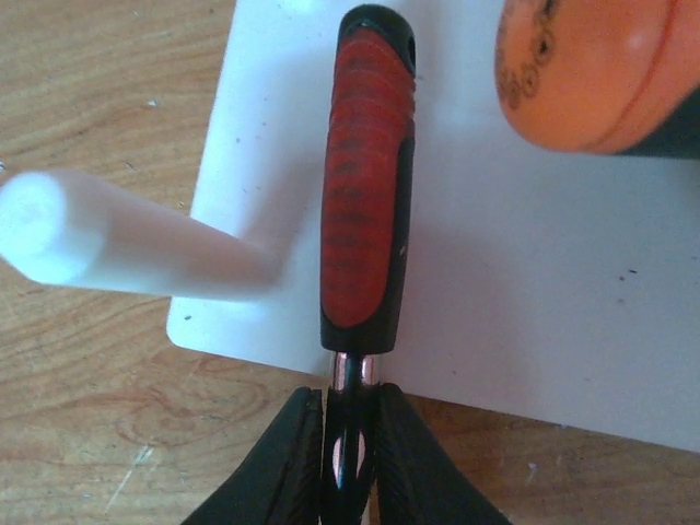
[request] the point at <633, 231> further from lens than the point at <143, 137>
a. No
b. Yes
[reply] a
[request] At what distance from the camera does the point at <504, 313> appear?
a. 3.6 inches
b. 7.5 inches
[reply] a
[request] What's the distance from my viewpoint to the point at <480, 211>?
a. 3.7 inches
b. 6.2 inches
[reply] a
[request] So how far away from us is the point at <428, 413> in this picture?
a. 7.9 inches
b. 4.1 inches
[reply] b
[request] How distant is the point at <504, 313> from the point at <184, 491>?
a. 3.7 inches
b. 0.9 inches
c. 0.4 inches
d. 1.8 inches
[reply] a
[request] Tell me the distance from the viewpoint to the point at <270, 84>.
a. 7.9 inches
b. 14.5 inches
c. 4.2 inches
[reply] c
